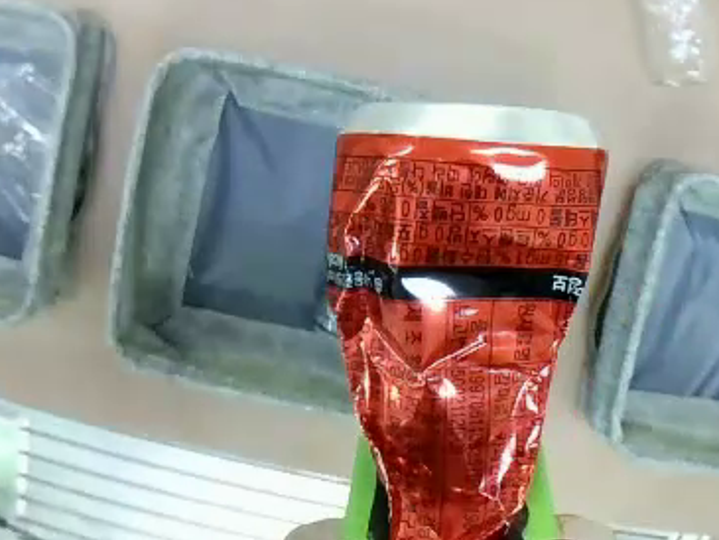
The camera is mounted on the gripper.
Query: Estimate depth: the spot at (60, 174).
A: 845 millimetres
B: 246 millimetres
C: 456 millimetres
D: 133 millimetres
Result: C
Query: how far away is the spot at (684, 347) from the camera in this shot
A: 315 millimetres
B: 1784 millimetres
C: 561 millimetres
D: 1000 millimetres
Result: C
Query: What's nearer the camera in this picture, the spot at (544, 332) or the spot at (93, 292)?
A: the spot at (93, 292)
B: the spot at (544, 332)
Result: B
Query: Tell me the distance from the viewpoint to the spot at (560, 77).
A: 211 millimetres
B: 331 millimetres
C: 519 millimetres
D: 814 millimetres
Result: C
Query: Quick check: how far is the spot at (278, 26) from the spot at (544, 332)?
A: 904 millimetres
B: 1830 millimetres
C: 220 millimetres
D: 446 millimetres
Result: D
Query: What is the depth value of the spot at (278, 26)?
A: 989 millimetres
B: 506 millimetres
Result: B
Query: the camera and the spot at (706, 397) less than 1000 millimetres apart?
A: Yes
B: No
Result: A
